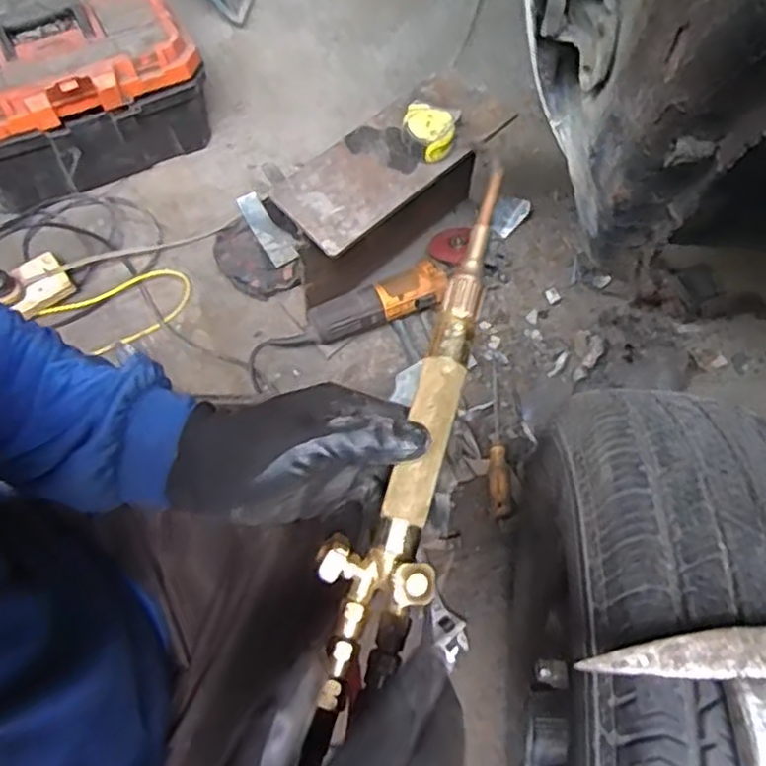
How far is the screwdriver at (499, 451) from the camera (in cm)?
96.2
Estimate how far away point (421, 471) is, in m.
0.402
